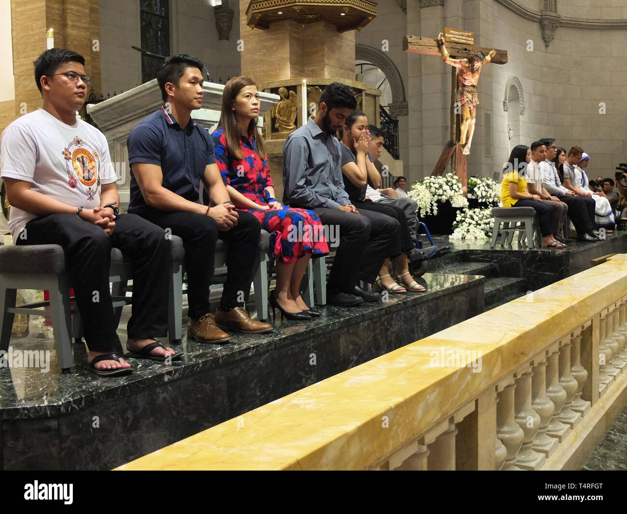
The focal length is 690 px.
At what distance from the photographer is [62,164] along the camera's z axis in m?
3.06

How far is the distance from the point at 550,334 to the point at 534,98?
1708 cm

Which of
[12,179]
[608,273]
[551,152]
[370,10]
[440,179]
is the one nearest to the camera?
[12,179]

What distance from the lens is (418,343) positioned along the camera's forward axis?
2.24m

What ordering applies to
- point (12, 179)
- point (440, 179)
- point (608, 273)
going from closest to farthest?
1. point (12, 179)
2. point (608, 273)
3. point (440, 179)

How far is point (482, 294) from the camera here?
6188 millimetres

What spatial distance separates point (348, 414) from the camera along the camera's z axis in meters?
1.47

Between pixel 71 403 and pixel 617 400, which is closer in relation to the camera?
pixel 71 403

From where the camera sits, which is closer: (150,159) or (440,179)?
(150,159)

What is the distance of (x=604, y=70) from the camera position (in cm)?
1895

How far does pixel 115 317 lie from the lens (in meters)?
3.61

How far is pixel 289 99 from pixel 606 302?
524cm

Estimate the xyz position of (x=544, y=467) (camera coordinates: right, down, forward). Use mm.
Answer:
(800, 729, 2375)

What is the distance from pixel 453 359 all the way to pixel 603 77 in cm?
1941

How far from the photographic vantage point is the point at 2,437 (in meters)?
2.39

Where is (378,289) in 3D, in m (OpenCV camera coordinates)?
(0.52, 0.26, 5.46)

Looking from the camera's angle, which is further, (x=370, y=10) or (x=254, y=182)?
(x=370, y=10)

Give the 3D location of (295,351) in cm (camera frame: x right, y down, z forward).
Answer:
(-9, 51, 366)

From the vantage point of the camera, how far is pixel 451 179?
36.1 feet

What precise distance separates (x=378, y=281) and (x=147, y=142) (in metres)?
2.48

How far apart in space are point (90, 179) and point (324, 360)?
1.64 m

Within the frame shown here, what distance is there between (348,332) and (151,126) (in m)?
1.67

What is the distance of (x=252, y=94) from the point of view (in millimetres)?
3988
